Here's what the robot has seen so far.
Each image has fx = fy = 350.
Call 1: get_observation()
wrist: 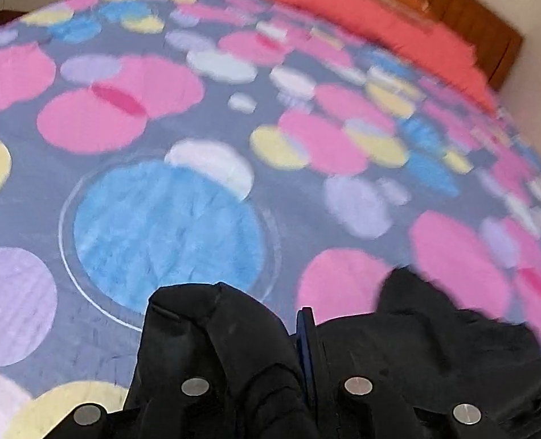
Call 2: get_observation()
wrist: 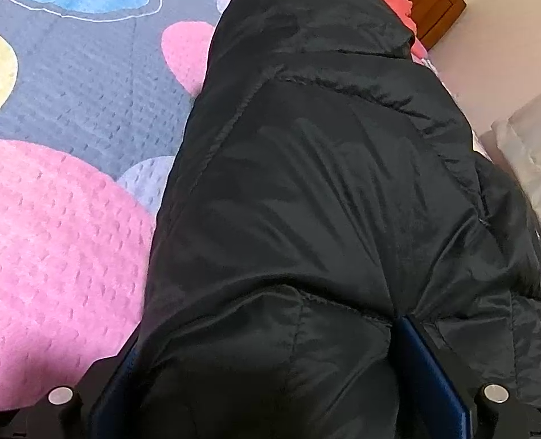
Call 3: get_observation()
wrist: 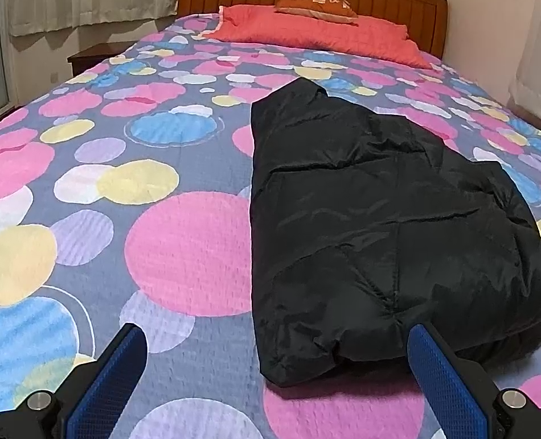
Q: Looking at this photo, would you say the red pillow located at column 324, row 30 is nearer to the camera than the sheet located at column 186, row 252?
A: no
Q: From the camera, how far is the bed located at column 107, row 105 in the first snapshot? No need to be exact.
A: 321mm
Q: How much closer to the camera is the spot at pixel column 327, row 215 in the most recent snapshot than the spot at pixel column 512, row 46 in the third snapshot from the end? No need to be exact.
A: 988mm
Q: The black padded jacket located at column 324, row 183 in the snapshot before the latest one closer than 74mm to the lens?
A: no
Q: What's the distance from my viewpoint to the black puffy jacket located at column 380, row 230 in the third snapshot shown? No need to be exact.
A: 224mm
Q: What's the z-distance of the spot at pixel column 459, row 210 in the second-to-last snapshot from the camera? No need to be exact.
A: 113mm
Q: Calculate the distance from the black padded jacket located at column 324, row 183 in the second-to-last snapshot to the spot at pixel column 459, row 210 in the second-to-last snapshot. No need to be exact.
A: 56mm
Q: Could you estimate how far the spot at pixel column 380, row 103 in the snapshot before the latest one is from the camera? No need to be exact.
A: 123mm
